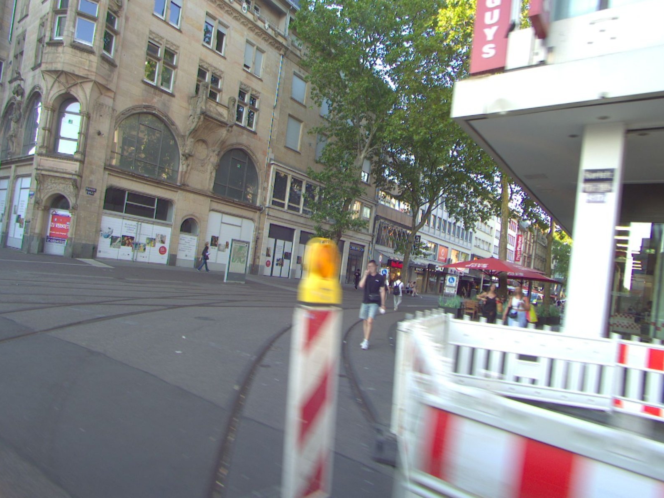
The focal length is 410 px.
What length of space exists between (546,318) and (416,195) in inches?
799

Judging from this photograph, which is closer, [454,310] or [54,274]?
[54,274]

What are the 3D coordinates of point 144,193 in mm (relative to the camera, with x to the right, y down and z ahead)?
(-11377, -3244, 24693)

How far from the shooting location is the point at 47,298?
10.1 metres

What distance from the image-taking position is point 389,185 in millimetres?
38524

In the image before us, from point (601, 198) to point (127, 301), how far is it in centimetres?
1133

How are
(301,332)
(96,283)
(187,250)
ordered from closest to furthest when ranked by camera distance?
1. (301,332)
2. (96,283)
3. (187,250)

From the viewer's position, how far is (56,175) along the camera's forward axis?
2108cm

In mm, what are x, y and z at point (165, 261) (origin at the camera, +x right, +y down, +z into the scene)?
(-10728, 794, 26130)

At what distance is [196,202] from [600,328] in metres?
25.3

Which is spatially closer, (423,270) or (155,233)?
(155,233)

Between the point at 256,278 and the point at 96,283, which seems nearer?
the point at 96,283

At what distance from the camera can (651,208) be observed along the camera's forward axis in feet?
28.9

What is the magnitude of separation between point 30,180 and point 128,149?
5755mm

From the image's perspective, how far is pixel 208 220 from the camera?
28316 mm

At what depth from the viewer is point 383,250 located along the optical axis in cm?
4686

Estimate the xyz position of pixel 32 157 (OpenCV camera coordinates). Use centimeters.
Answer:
(-1642, -482, 2223)

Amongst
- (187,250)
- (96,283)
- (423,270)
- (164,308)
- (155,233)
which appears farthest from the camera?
(423,270)

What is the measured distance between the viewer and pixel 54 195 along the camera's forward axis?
21437 mm

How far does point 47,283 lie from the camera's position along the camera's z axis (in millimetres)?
13270

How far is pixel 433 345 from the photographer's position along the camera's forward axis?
5008 mm

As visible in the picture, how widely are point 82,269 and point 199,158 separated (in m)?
11.1

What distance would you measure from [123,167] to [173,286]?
9.39 m
